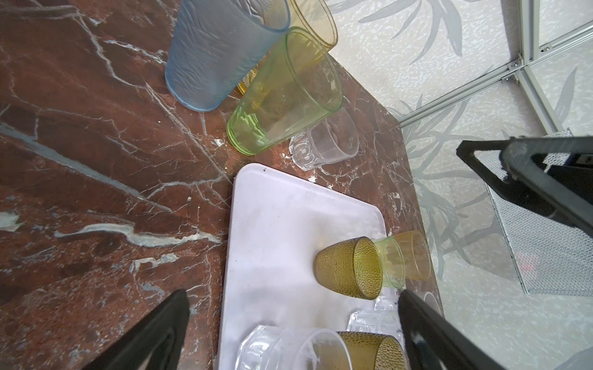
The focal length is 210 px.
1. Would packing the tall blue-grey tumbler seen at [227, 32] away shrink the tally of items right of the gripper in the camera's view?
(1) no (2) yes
1
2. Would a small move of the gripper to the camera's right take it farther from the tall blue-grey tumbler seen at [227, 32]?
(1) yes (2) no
1
